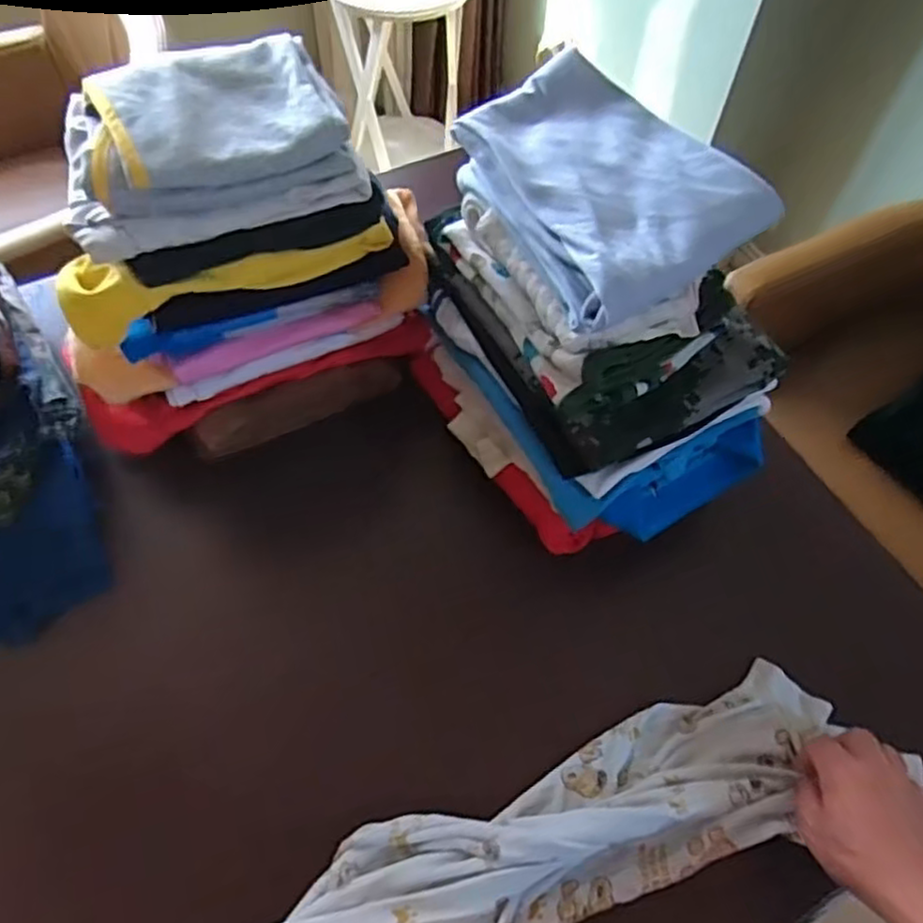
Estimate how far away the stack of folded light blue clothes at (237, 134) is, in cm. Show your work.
Edge pixels: (67, 190), (348, 120)
True span: about 23.2 cm
Apparent span = sqrt((348 - 67)^2 + (190 - 120)^2) = 290 px
Focal length: about 720 px
Distance from the camera = focal length * true span / apparent span = 720 * 23.2 / 290 = 57.6 cm
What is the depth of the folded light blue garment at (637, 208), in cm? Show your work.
Edge pixels: (542, 66), (692, 284)
True span: about 20.5 cm
Apparent span = sqrt((692 - 542)^2 + (284 - 66)^2) = 265 px
Distance from the camera = focal length * true span / apparent span = 720 * 20.5 / 265 = 55.7 cm
